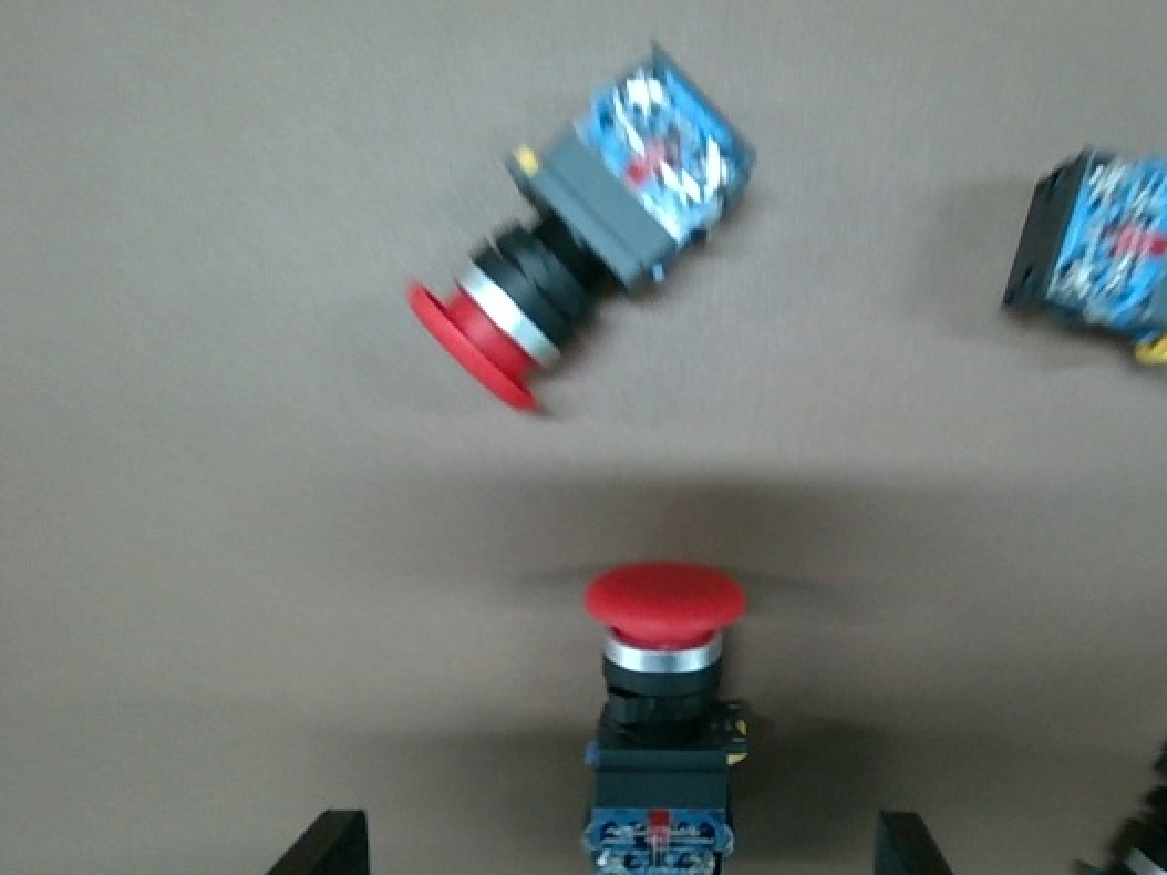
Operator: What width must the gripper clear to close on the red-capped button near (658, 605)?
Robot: Roughly 0.037m
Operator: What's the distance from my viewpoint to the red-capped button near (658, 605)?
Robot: Roughly 0.197m
